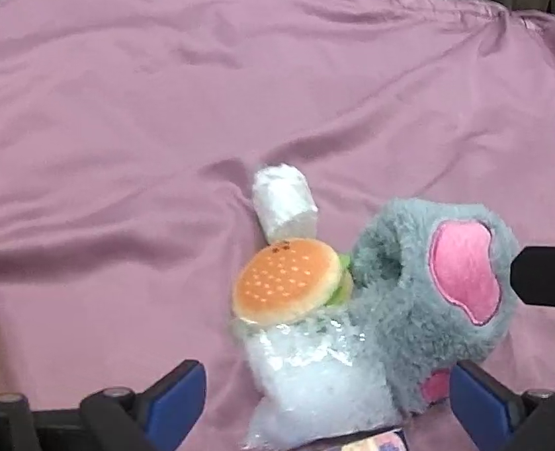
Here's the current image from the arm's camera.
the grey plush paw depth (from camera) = 19.2 centimetres
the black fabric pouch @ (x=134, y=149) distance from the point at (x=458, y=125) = not in the image
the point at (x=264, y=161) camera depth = 30.9 centimetres
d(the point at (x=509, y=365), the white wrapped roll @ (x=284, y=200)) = 15.3 centimetres
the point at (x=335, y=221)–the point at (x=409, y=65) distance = 18.1 centimetres
